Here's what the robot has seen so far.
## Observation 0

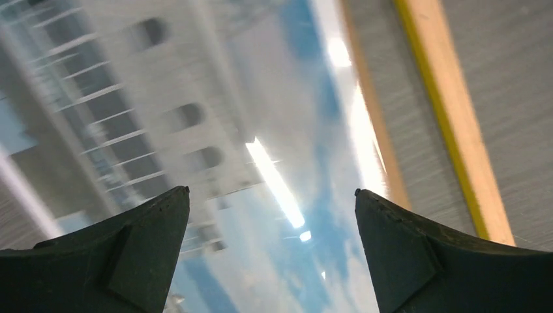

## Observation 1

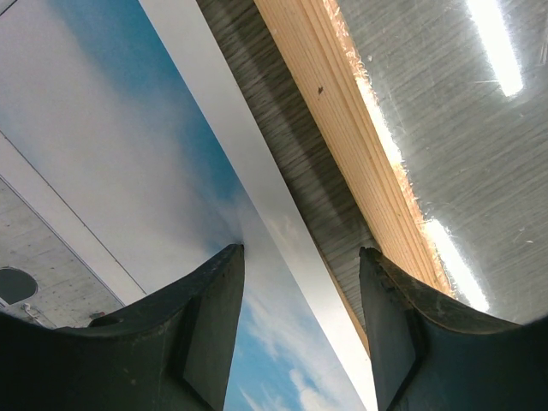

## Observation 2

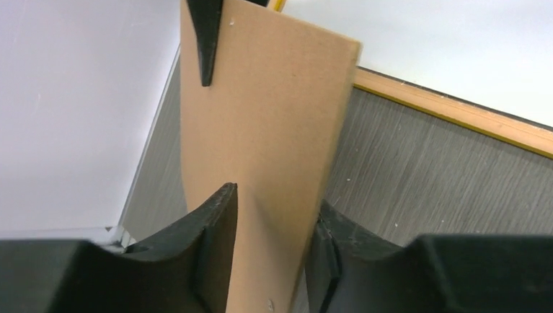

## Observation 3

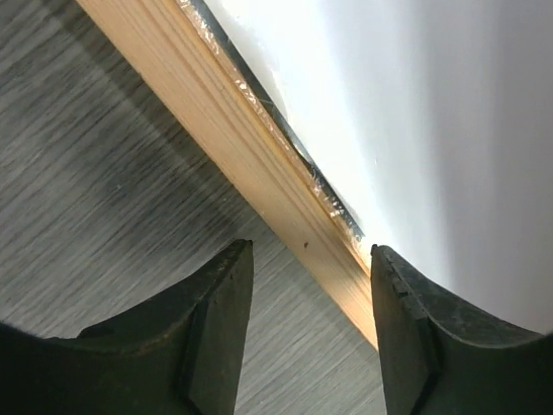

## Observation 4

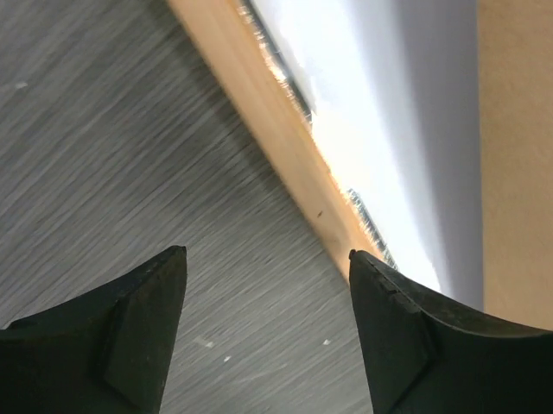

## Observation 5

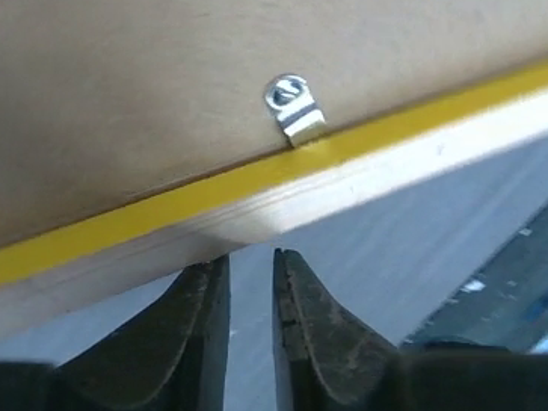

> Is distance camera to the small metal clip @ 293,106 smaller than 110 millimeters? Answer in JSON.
{"answer": false}
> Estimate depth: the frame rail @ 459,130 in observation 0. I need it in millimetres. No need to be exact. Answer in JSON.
{"answer_mm": 192}
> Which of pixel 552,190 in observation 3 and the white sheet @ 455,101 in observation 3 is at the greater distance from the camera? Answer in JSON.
{"answer": "pixel 552,190 in observation 3"}
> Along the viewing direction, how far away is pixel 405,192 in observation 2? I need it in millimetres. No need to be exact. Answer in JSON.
{"answer_mm": 333}
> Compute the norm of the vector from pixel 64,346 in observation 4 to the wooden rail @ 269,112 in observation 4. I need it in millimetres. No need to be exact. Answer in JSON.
{"answer_mm": 110}
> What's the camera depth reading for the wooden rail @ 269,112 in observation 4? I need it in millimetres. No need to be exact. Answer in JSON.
{"answer_mm": 147}
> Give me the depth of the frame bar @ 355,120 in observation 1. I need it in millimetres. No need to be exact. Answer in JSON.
{"answer_mm": 120}
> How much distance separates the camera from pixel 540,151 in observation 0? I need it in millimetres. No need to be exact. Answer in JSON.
{"answer_mm": 197}
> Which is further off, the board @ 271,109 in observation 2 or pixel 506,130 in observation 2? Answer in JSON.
{"answer": "pixel 506,130 in observation 2"}
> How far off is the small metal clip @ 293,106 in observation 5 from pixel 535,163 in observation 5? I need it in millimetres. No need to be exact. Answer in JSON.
{"answer_mm": 98}
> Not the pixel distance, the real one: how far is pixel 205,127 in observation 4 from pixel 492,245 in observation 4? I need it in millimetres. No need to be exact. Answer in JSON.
{"answer_mm": 147}
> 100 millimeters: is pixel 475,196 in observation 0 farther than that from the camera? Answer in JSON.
{"answer": true}
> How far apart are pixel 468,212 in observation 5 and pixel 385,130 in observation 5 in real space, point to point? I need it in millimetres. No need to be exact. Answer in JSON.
{"answer_mm": 65}
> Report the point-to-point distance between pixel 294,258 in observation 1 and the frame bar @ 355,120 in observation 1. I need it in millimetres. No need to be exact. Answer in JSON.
{"answer_mm": 64}
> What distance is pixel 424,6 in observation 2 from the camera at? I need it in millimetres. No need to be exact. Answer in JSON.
{"answer_mm": 344}
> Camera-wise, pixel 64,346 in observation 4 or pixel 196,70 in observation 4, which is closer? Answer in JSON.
{"answer": "pixel 64,346 in observation 4"}
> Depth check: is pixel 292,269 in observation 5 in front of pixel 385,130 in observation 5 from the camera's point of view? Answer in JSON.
{"answer": true}
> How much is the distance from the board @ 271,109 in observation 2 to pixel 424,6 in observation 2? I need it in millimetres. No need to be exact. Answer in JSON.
{"answer_mm": 309}
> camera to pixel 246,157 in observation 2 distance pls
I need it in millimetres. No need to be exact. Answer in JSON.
{"answer_mm": 164}
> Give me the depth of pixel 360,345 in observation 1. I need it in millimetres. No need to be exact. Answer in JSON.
{"answer_mm": 185}
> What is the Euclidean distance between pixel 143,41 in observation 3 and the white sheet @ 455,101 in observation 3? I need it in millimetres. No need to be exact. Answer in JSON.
{"answer_mm": 104}
